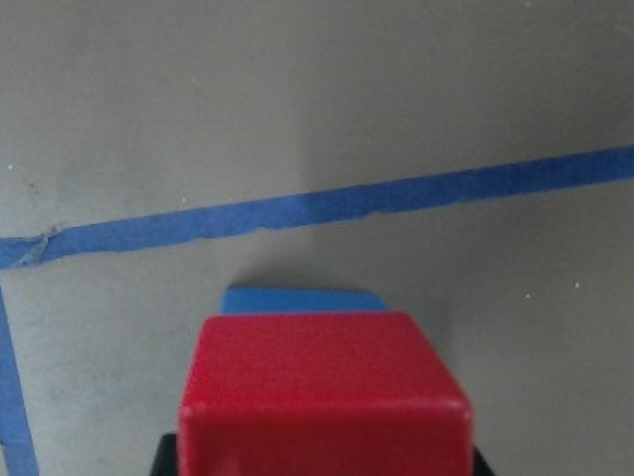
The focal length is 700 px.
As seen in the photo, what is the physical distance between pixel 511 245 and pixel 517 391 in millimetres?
48

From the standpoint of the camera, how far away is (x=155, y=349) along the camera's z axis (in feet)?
0.71

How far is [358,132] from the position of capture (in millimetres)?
207

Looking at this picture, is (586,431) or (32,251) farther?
(586,431)

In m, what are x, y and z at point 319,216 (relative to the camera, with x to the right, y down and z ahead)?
(0.001, -0.006, 0.212)

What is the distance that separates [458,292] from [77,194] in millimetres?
120

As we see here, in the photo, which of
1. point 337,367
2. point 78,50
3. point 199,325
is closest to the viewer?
point 337,367

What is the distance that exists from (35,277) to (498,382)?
0.487ft

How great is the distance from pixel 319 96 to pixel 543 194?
0.242 feet

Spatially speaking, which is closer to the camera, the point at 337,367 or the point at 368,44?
the point at 337,367

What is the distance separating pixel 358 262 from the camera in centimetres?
21.6

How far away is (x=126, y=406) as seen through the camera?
8.65 inches

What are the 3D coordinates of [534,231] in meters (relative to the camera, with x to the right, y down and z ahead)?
(0.066, -0.002, 0.219)

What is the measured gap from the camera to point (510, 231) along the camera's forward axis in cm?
21.8

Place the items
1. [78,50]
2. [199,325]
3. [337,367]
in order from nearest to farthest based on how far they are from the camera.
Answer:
[337,367], [78,50], [199,325]

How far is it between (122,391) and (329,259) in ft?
0.26

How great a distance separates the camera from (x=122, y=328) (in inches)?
8.43

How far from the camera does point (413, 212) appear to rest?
8.42 inches

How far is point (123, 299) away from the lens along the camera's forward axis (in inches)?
8.35

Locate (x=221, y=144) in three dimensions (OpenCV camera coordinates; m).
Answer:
(-0.028, -0.028, 0.204)

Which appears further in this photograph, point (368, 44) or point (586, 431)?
point (586, 431)

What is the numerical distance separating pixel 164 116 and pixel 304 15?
50mm

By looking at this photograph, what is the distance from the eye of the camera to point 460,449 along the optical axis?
0.12 m
